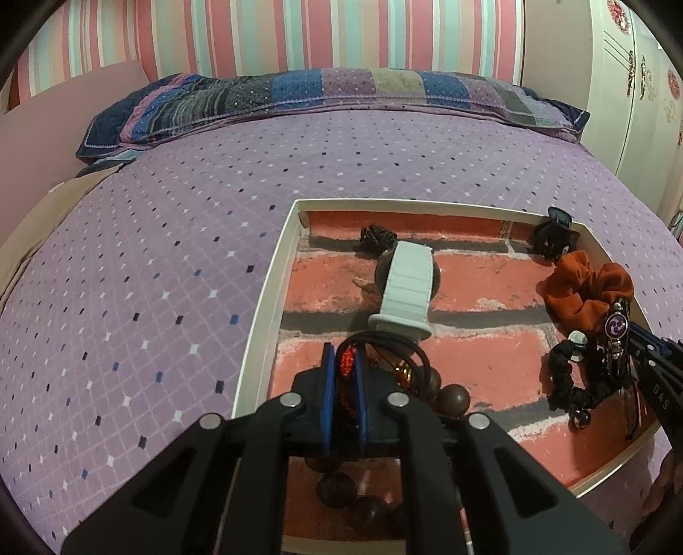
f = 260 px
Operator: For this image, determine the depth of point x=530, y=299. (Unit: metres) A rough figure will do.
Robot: 0.18
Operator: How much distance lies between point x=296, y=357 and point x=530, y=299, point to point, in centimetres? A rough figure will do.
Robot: 19
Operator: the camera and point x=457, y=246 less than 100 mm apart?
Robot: No
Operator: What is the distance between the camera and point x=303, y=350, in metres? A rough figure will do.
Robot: 0.16
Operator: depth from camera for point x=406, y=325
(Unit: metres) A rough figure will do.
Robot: 0.11
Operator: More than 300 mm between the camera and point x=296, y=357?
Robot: No
